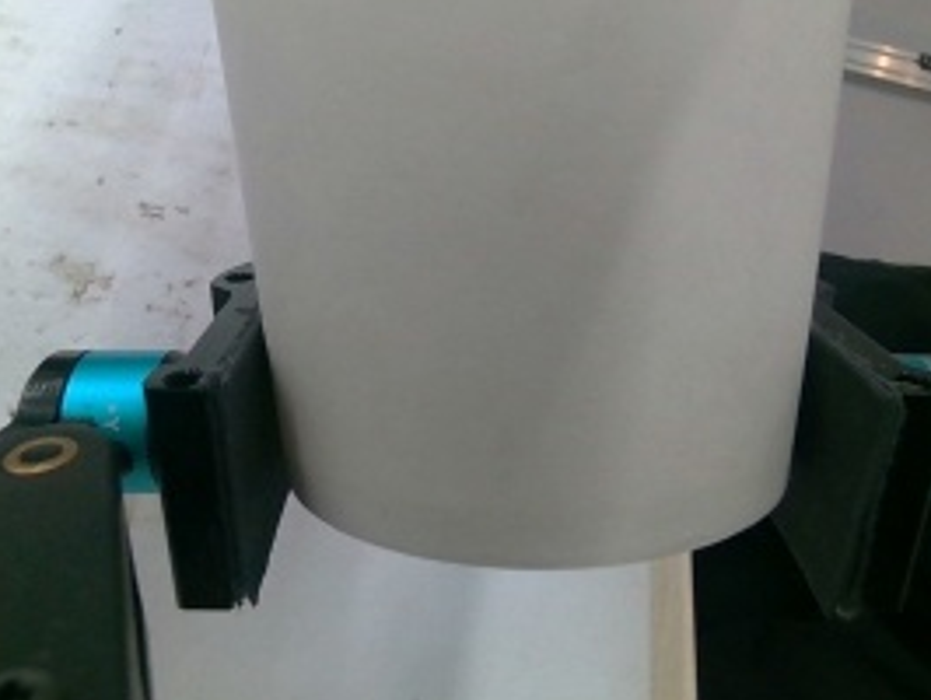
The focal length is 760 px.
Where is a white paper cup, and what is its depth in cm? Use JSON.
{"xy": [526, 215], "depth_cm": 5.8}
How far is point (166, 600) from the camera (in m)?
0.189
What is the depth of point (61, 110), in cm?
25.9
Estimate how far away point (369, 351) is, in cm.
6.4
